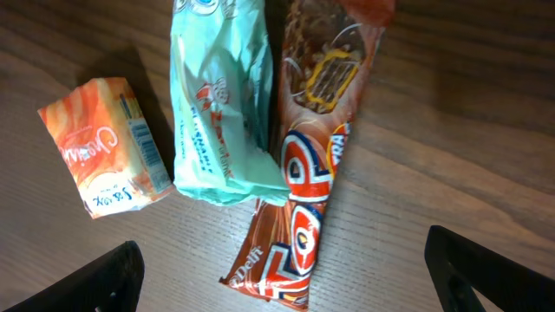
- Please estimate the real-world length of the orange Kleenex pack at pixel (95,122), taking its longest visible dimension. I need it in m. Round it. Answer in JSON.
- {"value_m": 0.07}
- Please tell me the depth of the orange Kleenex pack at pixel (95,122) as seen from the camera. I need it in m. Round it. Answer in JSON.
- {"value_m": 0.15}
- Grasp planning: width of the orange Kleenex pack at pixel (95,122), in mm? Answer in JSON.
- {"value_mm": 50}
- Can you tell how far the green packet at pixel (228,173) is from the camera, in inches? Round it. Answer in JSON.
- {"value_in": 5}
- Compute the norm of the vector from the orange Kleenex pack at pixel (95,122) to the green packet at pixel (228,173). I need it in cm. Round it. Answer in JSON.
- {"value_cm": 8}
